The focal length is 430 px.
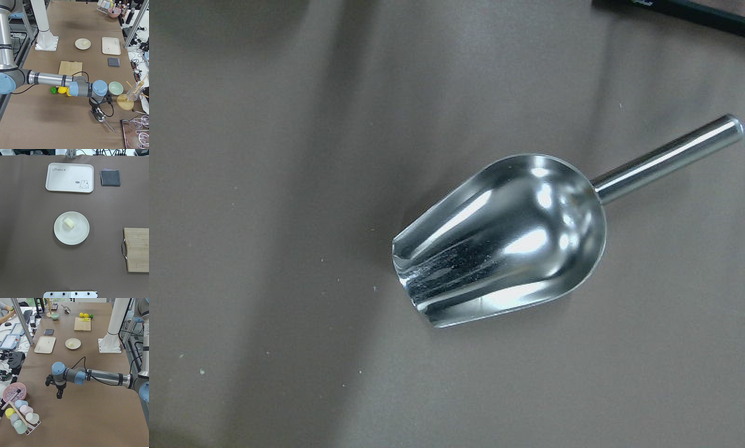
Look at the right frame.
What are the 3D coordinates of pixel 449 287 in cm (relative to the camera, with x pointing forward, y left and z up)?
(30.6, -0.2, -4.6)

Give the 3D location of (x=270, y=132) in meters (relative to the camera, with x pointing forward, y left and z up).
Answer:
(0.314, 0.129, 0.066)

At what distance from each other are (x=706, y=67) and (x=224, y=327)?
15.86 inches

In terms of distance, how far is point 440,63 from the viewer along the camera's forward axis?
312 millimetres

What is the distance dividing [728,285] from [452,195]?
0.215 m

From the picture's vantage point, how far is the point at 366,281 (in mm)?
318

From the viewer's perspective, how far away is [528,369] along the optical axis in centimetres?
31.9

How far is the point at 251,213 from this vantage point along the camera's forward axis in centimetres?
31.6

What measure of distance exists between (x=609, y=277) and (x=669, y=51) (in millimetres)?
170

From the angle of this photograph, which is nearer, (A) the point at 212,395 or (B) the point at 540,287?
(B) the point at 540,287

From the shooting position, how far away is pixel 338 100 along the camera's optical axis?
0.313 metres

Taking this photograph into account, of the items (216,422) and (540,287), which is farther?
(216,422)

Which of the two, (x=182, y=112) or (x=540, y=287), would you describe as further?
(x=182, y=112)

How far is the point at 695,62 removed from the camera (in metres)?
0.312

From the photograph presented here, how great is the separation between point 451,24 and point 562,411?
296 millimetres

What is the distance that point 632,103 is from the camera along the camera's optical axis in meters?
0.313

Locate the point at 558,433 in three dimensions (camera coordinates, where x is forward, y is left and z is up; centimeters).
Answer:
(32.0, -8.4, -15.7)

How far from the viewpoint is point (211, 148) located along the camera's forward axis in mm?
314

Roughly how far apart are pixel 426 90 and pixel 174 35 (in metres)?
0.188

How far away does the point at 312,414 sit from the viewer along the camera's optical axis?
321 mm
